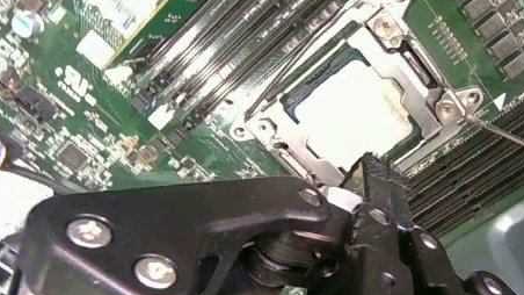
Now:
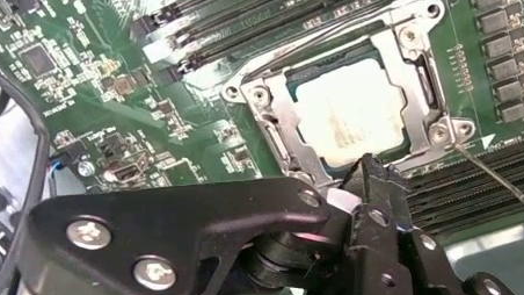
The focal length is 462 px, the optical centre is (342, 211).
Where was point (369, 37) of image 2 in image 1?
[346, 41]
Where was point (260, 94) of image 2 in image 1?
[264, 126]
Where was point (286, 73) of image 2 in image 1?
[281, 100]
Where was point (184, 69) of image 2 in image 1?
[189, 125]
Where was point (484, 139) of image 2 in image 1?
[496, 102]
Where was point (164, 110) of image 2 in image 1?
[187, 167]
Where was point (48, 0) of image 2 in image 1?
[64, 103]
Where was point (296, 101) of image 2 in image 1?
[298, 122]
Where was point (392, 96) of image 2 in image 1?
[387, 89]
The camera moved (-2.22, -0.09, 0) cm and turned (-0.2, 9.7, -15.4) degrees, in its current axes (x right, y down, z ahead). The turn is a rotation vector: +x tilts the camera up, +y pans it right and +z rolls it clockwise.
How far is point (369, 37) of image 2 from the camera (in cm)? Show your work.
In image 1: (346, 41)
Lens distortion: small
With the camera's turn undone = (346, 41) rotated by (0.2, -9.7, 15.4) degrees = (314, 35)
Disparity in x = 314 - 369 = -55 px
Pixels from centre = 314 - 342 = -28 px
Depth = (focal length * move right - pixels from centre * move ahead) / disparity = (462 * (-2.22) - (-28) * 0) / (-55) = (-1025.64 - 0) / (-55) = -1025.64 / (-55) = 18.6 cm
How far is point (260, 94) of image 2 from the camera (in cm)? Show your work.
In image 1: (264, 126)
Lens distortion: small
With the camera's turn undone = (264, 126) rotated by (0.2, -9.7, 15.4) degrees = (209, 92)
Disparity in x = 209 - 260 = -51 px
Pixels from centre = 209 - 342 = -133 px
Depth = (focal length * move right - pixels from centre * move ahead) / disparity = (462 * (-2.22) - (-133) * 0) / (-51) = (-1025.64 - 0) / (-51) = -1025.64 / (-51) = 20.1 cm
